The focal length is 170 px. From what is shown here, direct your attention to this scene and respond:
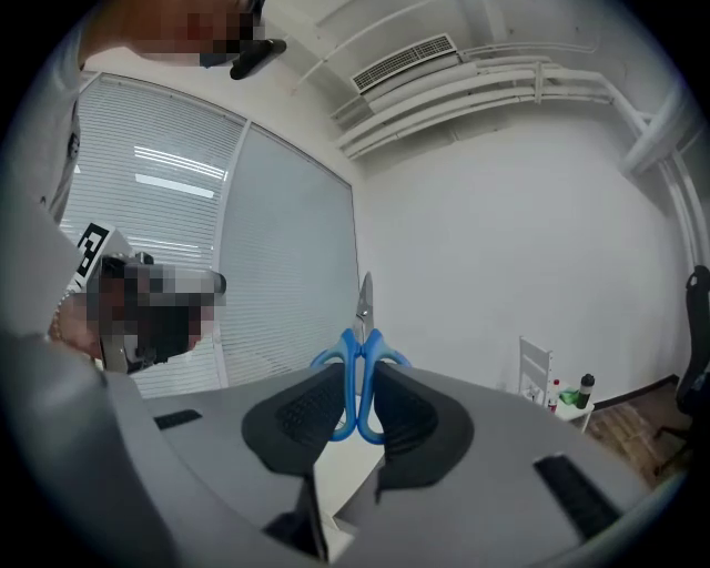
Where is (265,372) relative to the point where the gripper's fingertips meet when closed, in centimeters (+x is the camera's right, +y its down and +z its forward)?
(-47.1, 41.7, 65.5)

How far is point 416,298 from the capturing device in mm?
1397

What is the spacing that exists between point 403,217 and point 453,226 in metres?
0.48

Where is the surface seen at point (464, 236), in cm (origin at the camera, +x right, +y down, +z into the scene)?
(86.5, -37.2, 119.4)

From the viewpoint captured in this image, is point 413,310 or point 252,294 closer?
point 252,294

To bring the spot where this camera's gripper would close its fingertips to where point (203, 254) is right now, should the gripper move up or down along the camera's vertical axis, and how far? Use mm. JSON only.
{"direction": "up", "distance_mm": 179}

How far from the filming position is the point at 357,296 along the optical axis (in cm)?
149.4

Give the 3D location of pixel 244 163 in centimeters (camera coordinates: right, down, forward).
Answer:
(-63.9, -68.1, 73.4)

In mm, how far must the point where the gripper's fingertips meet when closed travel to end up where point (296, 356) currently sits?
977

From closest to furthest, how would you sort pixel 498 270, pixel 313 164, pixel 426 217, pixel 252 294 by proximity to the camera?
pixel 252 294 < pixel 498 270 < pixel 313 164 < pixel 426 217

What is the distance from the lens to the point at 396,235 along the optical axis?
1559 millimetres

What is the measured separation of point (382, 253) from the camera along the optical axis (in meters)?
1.63

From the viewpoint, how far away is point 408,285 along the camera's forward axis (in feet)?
4.76

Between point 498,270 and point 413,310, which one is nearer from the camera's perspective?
point 498,270

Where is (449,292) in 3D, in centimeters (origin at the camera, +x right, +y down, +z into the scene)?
(74.2, 7.4, 123.9)

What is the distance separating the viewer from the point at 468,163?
3.805ft

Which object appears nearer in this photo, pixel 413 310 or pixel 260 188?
pixel 260 188

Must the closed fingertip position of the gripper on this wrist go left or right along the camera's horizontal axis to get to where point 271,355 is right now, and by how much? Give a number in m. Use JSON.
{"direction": "left", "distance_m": 0.449}

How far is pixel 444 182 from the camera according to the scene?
1298 mm

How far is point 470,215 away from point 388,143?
1.36 m

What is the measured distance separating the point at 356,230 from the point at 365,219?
24.5cm

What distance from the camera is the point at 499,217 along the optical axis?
1.03 meters

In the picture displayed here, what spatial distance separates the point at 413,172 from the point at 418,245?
2.618ft

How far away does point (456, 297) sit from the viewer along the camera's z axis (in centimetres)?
120.5

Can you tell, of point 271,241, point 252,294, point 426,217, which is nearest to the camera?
point 252,294

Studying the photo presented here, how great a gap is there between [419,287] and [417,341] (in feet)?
1.50

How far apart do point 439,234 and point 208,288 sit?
1.51m
